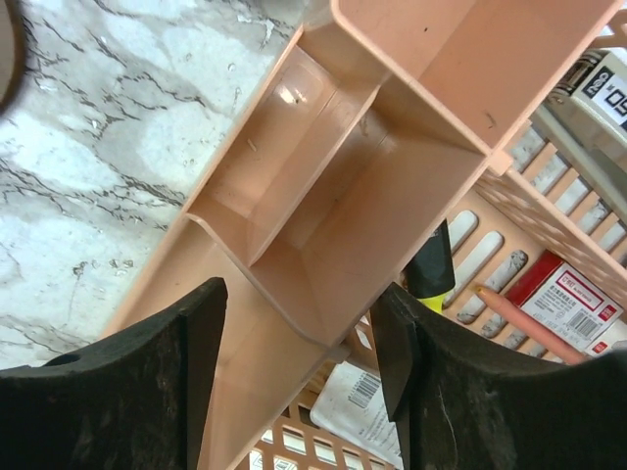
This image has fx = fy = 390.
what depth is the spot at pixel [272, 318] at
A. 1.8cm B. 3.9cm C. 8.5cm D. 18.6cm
D. 18.6cm
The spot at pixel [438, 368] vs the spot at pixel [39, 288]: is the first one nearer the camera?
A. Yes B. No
A. Yes
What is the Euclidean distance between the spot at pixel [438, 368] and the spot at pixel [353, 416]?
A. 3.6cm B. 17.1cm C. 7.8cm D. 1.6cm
B. 17.1cm
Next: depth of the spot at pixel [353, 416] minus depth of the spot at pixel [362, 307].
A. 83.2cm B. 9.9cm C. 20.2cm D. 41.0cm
B. 9.9cm
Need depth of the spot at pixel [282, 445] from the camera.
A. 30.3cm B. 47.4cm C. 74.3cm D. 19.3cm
D. 19.3cm
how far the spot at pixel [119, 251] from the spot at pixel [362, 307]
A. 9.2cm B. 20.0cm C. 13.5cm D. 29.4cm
C. 13.5cm
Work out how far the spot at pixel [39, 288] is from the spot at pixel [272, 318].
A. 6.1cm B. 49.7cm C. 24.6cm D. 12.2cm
D. 12.2cm
